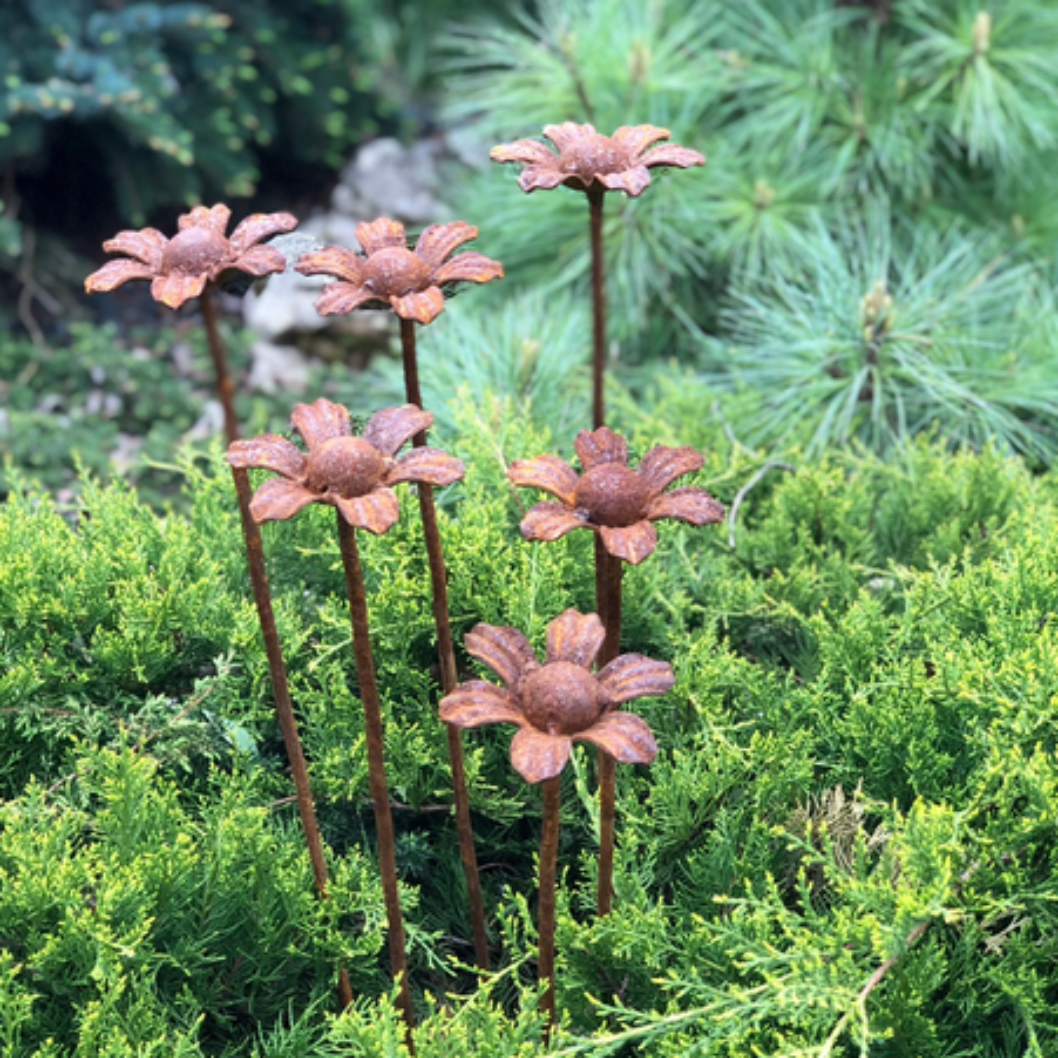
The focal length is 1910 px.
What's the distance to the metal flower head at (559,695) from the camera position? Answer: Around 82.8 cm.
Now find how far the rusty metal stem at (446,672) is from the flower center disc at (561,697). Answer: It comes to 16.9 cm.
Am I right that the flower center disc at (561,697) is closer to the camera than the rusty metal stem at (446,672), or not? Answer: Yes.
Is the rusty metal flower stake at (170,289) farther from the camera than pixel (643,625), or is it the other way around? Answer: Pixel (643,625) is further.
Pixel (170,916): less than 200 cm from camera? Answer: Yes.
